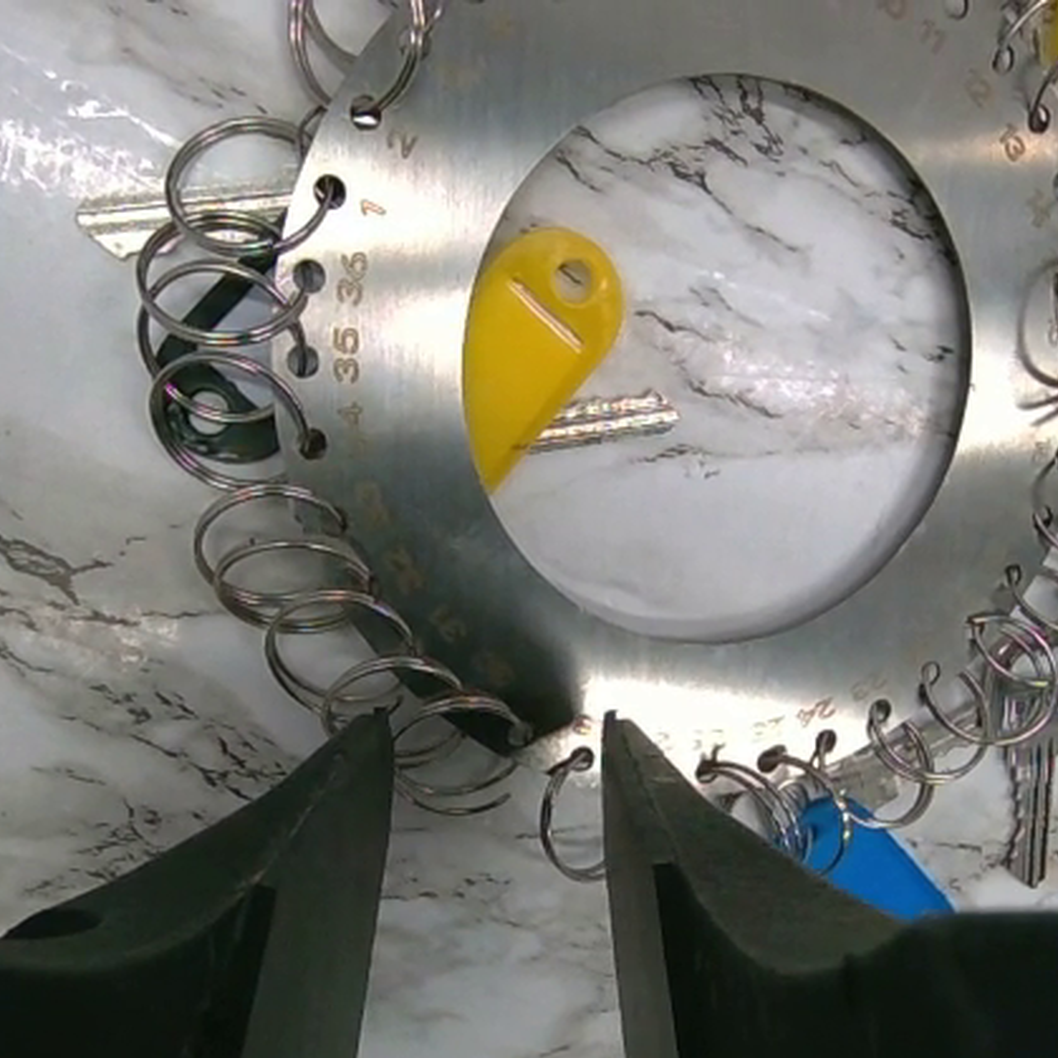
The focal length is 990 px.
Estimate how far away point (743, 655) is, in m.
0.171
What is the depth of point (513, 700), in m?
0.162
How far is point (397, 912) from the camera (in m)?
0.169
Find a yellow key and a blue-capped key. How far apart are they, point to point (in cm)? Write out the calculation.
Yellow key: pixel (549, 304), depth ~ 14.8 cm
Blue-capped key: pixel (874, 869), depth ~ 18.2 cm
Offset in the image plane ~ 11.1 cm
Depth offset = 18.2 - 14.8 = 3.4 cm
Straight-line distance = sqrt(offset in the image plane**2 + depth offset**2) = sqrt(11.1**2 + 3.4**2) = 11.6 cm
